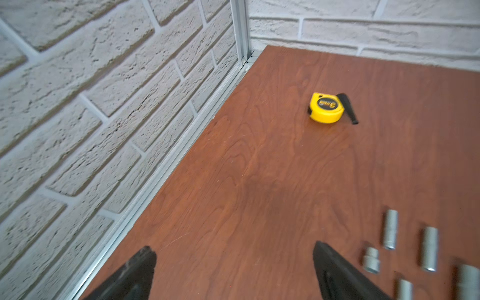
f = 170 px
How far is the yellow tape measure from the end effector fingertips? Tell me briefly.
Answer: 0.292 m, roughly.
